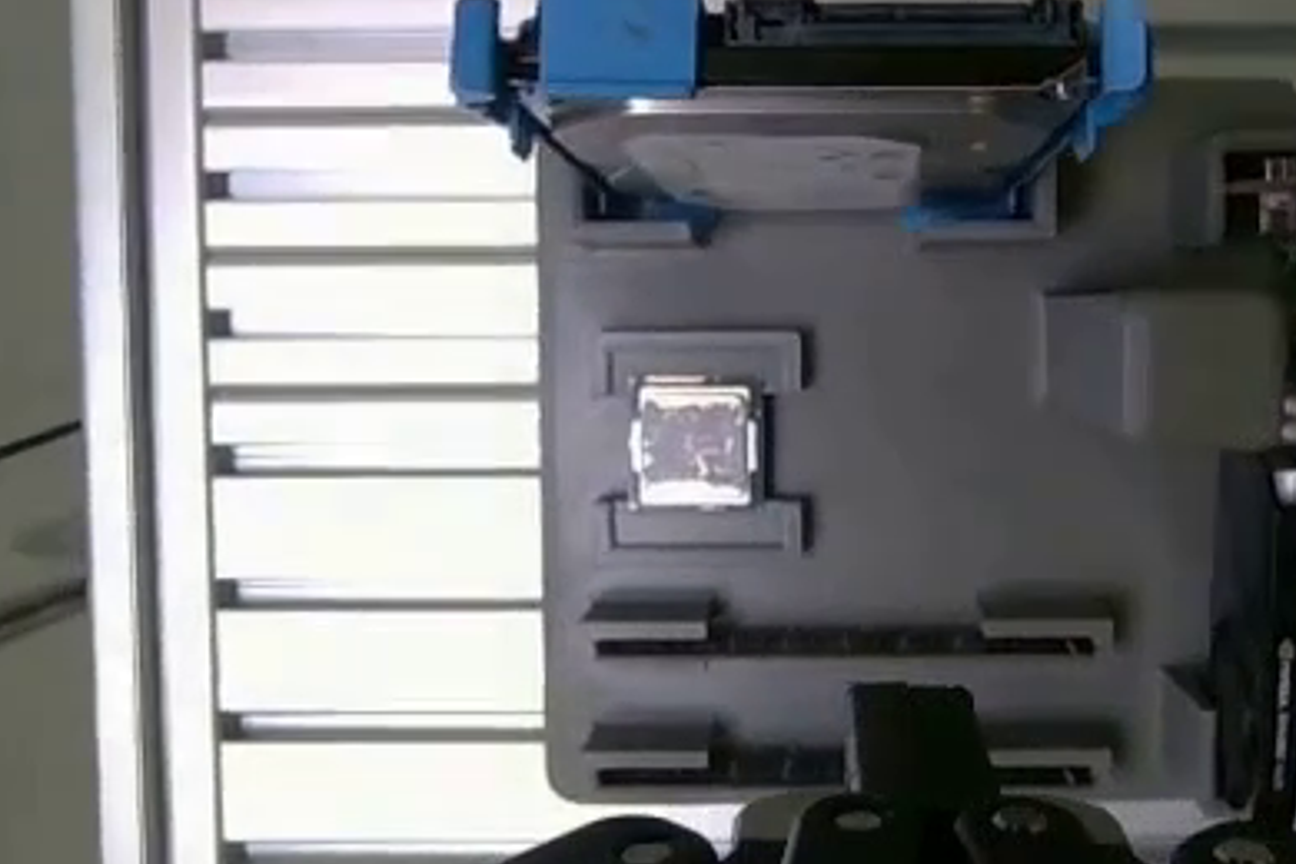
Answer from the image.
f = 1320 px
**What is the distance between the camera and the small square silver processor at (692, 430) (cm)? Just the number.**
35.8

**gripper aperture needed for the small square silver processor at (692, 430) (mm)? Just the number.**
35

